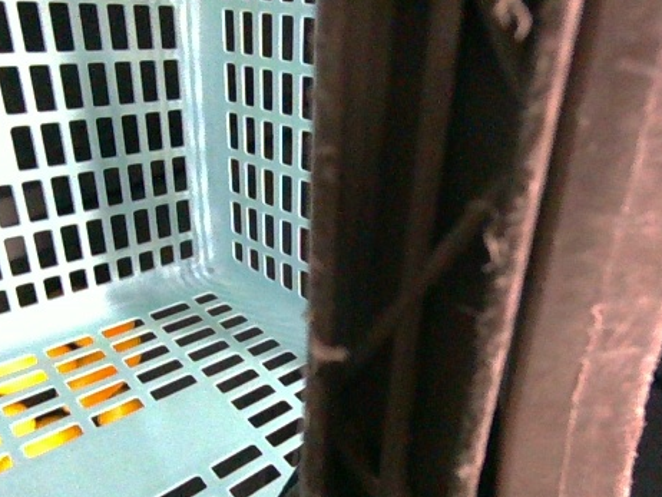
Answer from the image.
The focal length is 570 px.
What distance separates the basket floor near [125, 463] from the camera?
The basket floor near [125, 463] sits about 245 millimetres away.

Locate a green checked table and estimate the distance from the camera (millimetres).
No green checked table in view, so I can't say.

